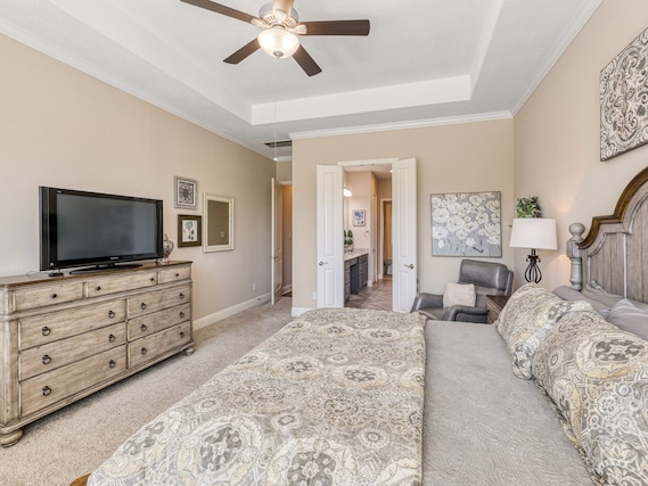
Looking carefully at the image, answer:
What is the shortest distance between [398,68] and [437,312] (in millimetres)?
2653

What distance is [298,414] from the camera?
3.40ft

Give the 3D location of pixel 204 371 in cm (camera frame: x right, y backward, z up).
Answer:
(-114, -297, -123)

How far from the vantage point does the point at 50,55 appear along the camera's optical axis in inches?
101

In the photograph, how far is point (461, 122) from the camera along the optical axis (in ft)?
13.4

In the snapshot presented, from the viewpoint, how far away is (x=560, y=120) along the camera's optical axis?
8.34 feet

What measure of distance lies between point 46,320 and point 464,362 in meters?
2.64

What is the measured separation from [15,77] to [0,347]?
1.97 m

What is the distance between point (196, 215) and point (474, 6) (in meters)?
3.65

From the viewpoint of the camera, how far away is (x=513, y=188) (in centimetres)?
391

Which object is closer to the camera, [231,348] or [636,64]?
[636,64]

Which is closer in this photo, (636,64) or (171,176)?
(636,64)

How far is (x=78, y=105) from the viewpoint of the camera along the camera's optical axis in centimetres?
278

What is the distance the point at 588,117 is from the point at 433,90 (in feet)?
5.92

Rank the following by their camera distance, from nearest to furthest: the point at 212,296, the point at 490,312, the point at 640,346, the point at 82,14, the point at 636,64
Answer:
the point at 640,346
the point at 636,64
the point at 82,14
the point at 490,312
the point at 212,296

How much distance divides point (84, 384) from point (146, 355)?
0.53 metres

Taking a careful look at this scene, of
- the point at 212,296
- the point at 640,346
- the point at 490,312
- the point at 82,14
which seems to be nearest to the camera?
the point at 640,346

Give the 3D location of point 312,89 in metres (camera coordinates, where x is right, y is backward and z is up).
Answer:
(-0.14, -3.83, 1.89)

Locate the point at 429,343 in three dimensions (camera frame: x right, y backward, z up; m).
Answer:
(0.65, -1.90, -0.62)

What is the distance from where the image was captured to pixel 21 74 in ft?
7.88

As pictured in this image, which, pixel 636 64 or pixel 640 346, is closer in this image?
pixel 640 346

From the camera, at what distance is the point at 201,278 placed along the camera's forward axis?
4.23m

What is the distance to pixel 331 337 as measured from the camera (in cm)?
184
